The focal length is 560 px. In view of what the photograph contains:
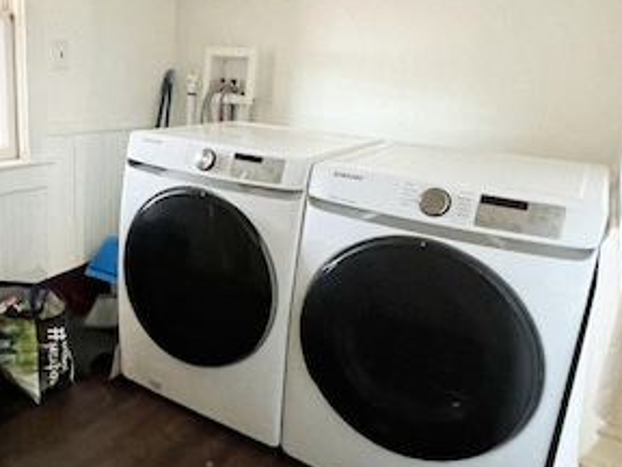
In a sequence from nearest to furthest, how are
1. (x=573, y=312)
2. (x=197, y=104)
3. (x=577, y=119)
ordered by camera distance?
(x=573, y=312), (x=577, y=119), (x=197, y=104)

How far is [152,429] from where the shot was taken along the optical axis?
5.71ft

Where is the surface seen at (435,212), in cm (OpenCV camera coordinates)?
(26, -5, 134)

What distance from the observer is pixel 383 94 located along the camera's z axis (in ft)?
7.01

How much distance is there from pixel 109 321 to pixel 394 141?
1.31 meters

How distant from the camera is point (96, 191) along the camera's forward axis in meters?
2.34

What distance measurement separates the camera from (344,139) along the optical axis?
6.44 ft

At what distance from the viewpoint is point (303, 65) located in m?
2.25

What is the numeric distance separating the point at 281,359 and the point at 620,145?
1.18 m

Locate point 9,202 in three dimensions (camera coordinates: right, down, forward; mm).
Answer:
(-1149, -119, 1959)

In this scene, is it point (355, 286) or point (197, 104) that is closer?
point (355, 286)

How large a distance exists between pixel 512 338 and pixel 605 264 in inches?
10.3

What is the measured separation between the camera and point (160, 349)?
5.89ft

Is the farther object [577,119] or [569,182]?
[577,119]

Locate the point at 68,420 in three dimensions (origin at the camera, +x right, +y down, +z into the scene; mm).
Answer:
(-786, 599, 1708)

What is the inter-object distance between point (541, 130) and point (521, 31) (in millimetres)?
317

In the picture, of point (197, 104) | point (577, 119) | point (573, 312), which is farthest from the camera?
point (197, 104)

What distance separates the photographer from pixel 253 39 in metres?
2.32

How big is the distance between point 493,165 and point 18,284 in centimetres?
159

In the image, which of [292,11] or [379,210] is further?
[292,11]

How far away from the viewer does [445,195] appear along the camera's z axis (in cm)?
133

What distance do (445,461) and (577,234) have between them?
62cm

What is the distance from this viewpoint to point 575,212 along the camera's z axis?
126cm
